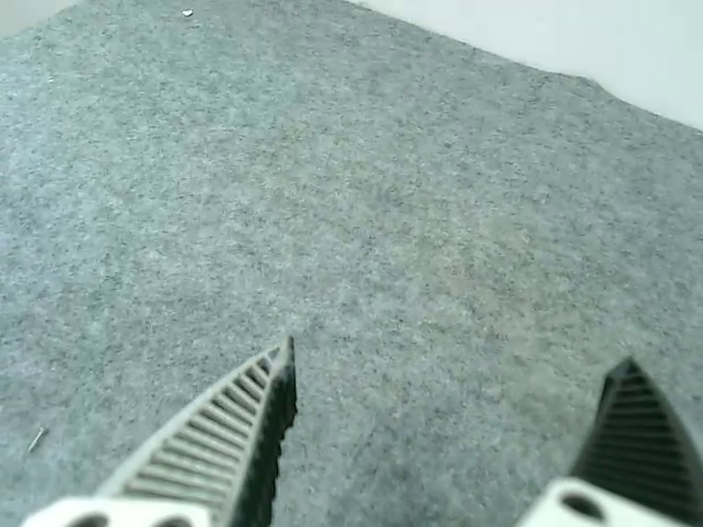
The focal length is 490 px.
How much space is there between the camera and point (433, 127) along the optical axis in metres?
0.328

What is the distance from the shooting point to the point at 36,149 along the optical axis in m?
0.295

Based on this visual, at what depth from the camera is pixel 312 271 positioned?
0.255 metres

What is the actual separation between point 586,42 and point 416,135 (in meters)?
0.152

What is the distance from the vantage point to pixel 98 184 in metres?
0.281

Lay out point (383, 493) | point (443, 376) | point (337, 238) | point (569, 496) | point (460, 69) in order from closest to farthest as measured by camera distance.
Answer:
point (569, 496) < point (383, 493) < point (443, 376) < point (337, 238) < point (460, 69)

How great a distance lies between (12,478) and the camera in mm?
190

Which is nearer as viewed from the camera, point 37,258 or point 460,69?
point 37,258

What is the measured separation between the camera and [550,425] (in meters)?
0.215

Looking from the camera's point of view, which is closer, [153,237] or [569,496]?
[569,496]

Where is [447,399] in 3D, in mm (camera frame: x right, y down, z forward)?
(43, 60, 219)

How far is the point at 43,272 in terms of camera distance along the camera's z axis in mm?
245

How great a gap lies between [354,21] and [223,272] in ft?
0.846

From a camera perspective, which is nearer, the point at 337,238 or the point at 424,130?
the point at 337,238

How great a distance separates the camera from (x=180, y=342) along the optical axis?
22.8cm

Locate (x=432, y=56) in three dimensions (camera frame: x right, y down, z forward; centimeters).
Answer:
(6.3, -15.8, 37.7)

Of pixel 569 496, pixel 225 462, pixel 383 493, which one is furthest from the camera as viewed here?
pixel 383 493

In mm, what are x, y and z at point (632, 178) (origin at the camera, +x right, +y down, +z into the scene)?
(176, -53, 311)

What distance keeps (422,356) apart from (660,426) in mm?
148

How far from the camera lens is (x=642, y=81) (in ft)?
1.170

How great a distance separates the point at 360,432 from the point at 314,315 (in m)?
0.059

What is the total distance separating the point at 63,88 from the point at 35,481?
0.253 metres

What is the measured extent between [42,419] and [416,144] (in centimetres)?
24.8
